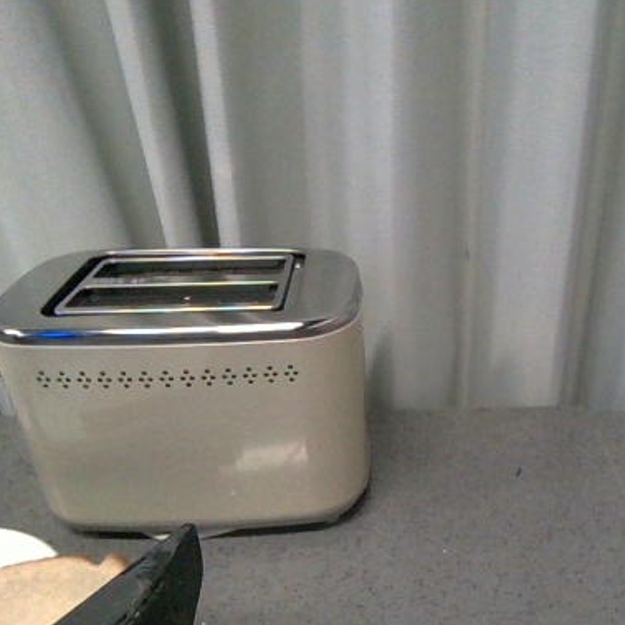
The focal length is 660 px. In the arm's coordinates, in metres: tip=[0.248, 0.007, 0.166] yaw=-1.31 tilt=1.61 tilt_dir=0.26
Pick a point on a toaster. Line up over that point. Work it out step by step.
Toaster: pixel (181, 395)
Where the gripper would land: below the picture
Offset right in the picture ≈ -0.159 m
Offset up in the picture ≈ 0.306 m
Picture right, in the arm's axes = (cos(yaw), sin(yaw)) = (cos(-1.31), sin(-1.31)) = (0.258, -0.966)
Picture up, in the arm's axes = (-sin(yaw), cos(yaw)) = (0.966, 0.258)
Move = offset right × picture right + offset up × picture up = -0.159 × (0.258, -0.966) + 0.306 × (0.966, 0.258) = (0.255, 0.233) m
Goal = tip + move = (0.248, 0.007) + (0.255, 0.233) = (0.503, 0.240) m
Distance to move = √(0.255² + 0.233²) = 0.345 m
Lined up before moving (within 0.02 m)? 0.345 ≥ 0.02, so no
